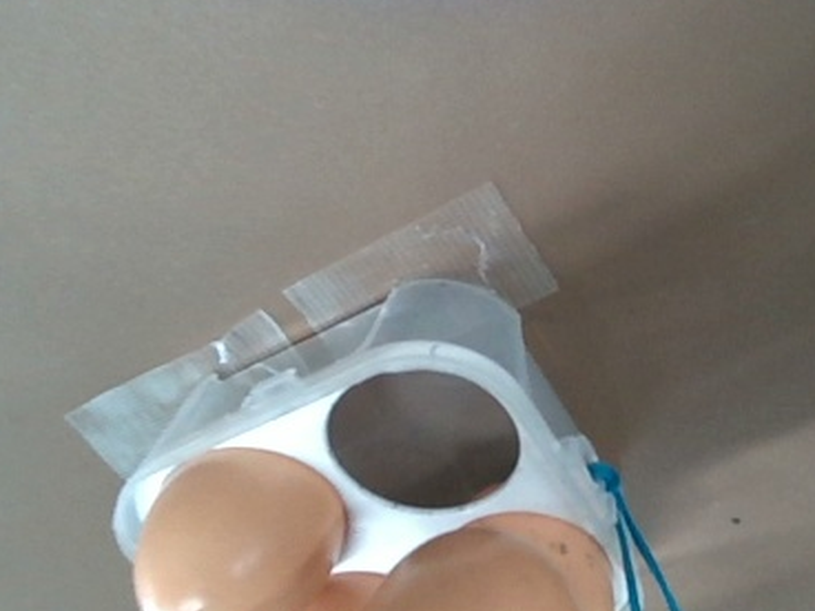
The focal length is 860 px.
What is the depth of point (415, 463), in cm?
22.1
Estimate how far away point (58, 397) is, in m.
0.22
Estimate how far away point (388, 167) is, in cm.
18.3
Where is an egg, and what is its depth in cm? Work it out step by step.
Location: (246, 525)
Opposite edges: (149, 511), (316, 594)
Apparent size = sqrt((316 - 149)^2 + (594 - 511)^2) = 186 px
Real size: about 3.9 cm
Distance from the camera = focal length * real size / apparent size = 860 * 3.9 / 186 = 18.0 cm
